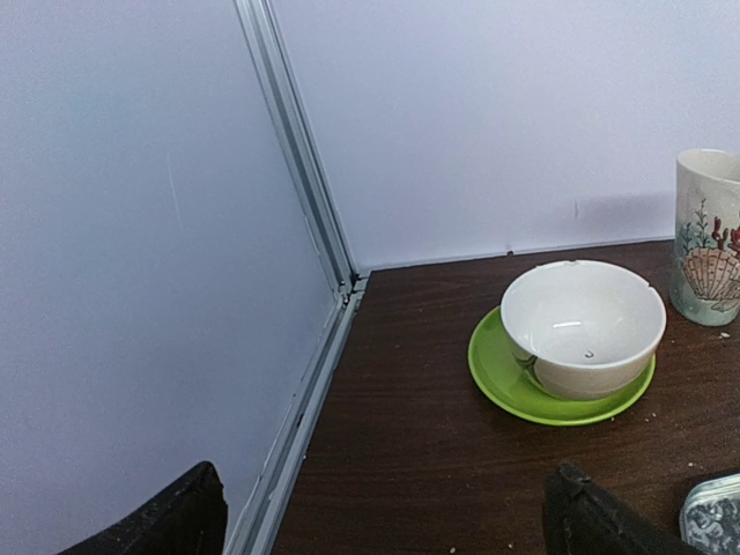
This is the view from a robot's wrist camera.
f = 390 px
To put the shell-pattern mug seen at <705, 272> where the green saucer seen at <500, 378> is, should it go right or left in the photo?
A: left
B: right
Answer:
A
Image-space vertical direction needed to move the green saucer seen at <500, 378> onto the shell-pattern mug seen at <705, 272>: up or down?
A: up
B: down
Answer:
A
